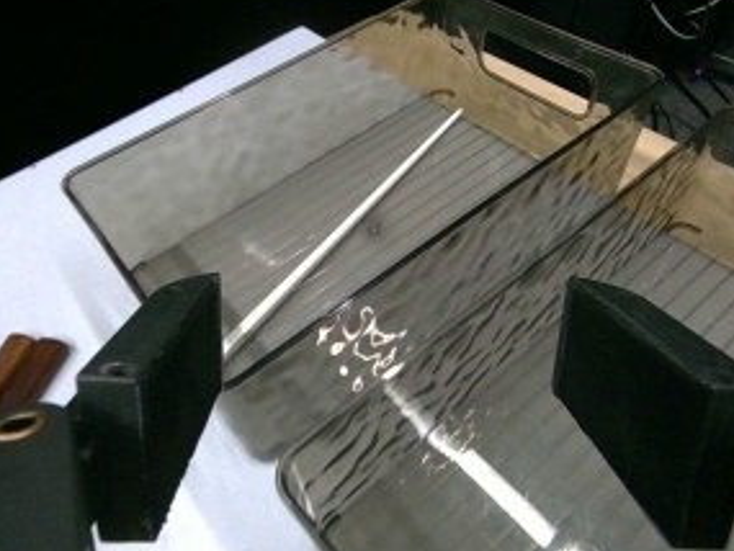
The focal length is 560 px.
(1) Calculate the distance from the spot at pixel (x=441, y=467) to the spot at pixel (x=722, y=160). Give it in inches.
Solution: Around 7.8 in
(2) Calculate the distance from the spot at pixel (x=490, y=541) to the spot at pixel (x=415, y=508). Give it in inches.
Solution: Around 1.2 in
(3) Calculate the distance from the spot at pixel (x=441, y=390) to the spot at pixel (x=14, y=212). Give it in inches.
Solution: Around 12.2 in
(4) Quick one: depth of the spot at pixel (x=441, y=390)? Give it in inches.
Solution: Around 8.9 in
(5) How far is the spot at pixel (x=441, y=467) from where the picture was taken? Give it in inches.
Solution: Around 9.4 in
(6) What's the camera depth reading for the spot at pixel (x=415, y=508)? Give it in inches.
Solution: Around 9.0 in
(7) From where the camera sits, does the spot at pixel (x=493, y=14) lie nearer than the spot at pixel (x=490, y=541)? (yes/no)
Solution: No
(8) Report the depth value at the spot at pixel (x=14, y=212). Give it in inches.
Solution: Around 14.2 in
